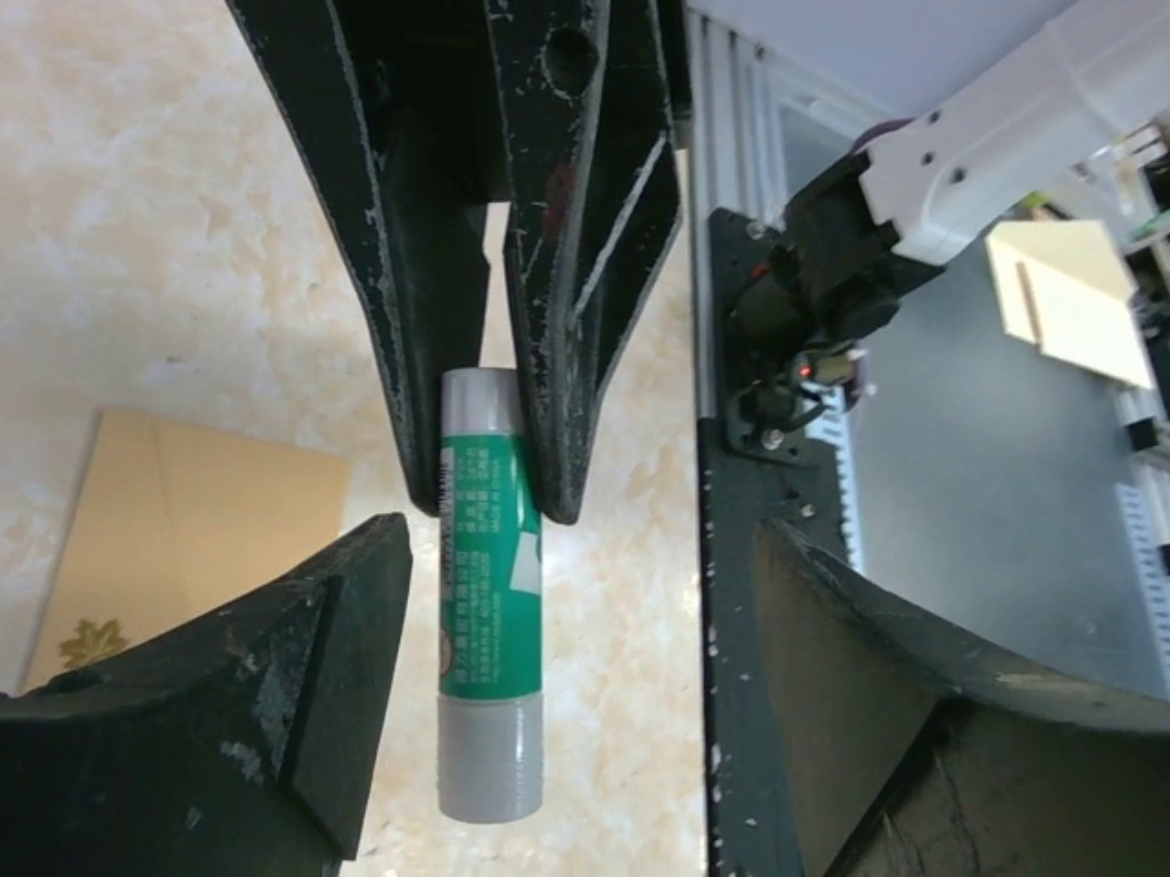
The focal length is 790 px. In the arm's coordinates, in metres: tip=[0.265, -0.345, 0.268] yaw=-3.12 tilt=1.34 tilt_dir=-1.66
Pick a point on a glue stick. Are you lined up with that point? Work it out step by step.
Glue stick: pixel (489, 656)
Where the gripper would land if lowered vertically: (334, 701)
Offset right in the picture: about -0.013 m, ignoring height (the point only appears right of the landing spot because of the viewpoint)
Offset up in the picture: about -0.022 m, ignoring height (the point only appears above the landing spot because of the viewpoint)
Picture right, in the arm's axes = (cos(yaw), sin(yaw)) = (cos(-3.12), sin(-3.12)) = (-1.000, -0.022)
Picture up, in the arm's axes = (-sin(yaw), cos(yaw)) = (0.022, -1.000)
Move = offset right * picture right + offset up * picture up = -0.013 * (-1.000, -0.022) + (-0.022) * (0.022, -1.000) = (0.013, 0.022) m
New position = tip + move = (0.265, -0.345) + (0.013, 0.022) = (0.278, -0.323) m
Distance to move = sqrt(0.013^2 + 0.022^2) = 0.026 m
Lined up (within 0.02 m)? 0.026 >= 0.02, so no
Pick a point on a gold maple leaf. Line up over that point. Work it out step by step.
Gold maple leaf: pixel (90, 631)
Where the gripper would land if lowered vertically: (334, 701)
Offset right in the picture: about -0.101 m
Offset up in the picture: about 0.019 m
Picture right, in the arm's axes = (cos(yaw), sin(yaw)) = (cos(-3.12), sin(-3.12)) = (-1.000, -0.022)
Picture up, in the arm's axes = (-sin(yaw), cos(yaw)) = (0.022, -1.000)
Move = offset right * picture right + offset up * picture up = -0.101 * (-1.000, -0.022) + 0.019 * (0.022, -1.000) = (0.101, -0.017) m
New position = tip + move = (0.265, -0.345) + (0.101, -0.017) = (0.366, -0.362) m
Distance to move = sqrt(0.101^2 + (-0.017)^2) = 0.102 m
Lined up before the move (within 0.02 m)? 0.102 >= 0.02, so no
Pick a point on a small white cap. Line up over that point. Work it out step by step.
Small white cap: pixel (489, 731)
Where the gripper would land if lowered vertically: (334, 701)
Offset right in the picture: about -0.012 m, ignoring height (the point only appears right of the landing spot because of the viewpoint)
Offset up in the picture: about -0.034 m
Picture right, in the arm's axes = (cos(yaw), sin(yaw)) = (cos(-3.12), sin(-3.12)) = (-1.000, -0.022)
Picture up, in the arm's axes = (-sin(yaw), cos(yaw)) = (0.022, -1.000)
Move = offset right * picture right + offset up * picture up = -0.012 * (-1.000, -0.022) + (-0.034) * (0.022, -1.000) = (0.011, 0.034) m
New position = tip + move = (0.265, -0.345) + (0.011, 0.034) = (0.276, -0.311) m
Distance to move = sqrt(0.011^2 + 0.034^2) = 0.036 m
Lined up before the move (within 0.02 m)? 0.036 >= 0.02, so no
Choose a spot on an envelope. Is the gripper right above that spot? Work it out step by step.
Envelope: pixel (209, 503)
Where the gripper would land if lowered vertically: (334, 701)
Offset right in the picture: about -0.067 m
Offset up in the picture: about 0.080 m
Picture right, in the arm's axes = (cos(yaw), sin(yaw)) = (cos(-3.12), sin(-3.12)) = (-1.000, -0.022)
Picture up, in the arm's axes = (-sin(yaw), cos(yaw)) = (0.022, -1.000)
Move = offset right * picture right + offset up * picture up = -0.067 * (-1.000, -0.022) + 0.080 * (0.022, -1.000) = (0.069, -0.079) m
New position = tip + move = (0.265, -0.345) + (0.069, -0.079) = (0.334, -0.424) m
Distance to move = sqrt(0.069^2 + (-0.079)^2) = 0.105 m
Lined up (within 0.02 m)? 0.105 >= 0.02, so no
